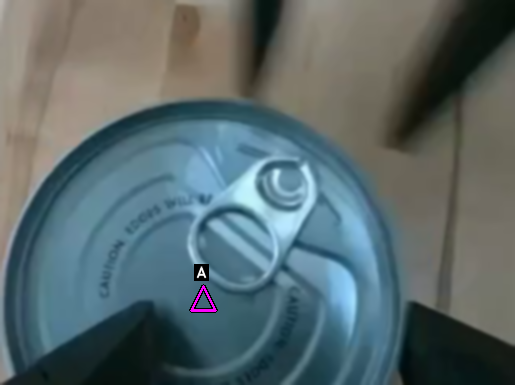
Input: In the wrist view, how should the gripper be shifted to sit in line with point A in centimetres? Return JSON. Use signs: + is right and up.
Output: {"right_cm": -1.6, "up_cm": 0.8}
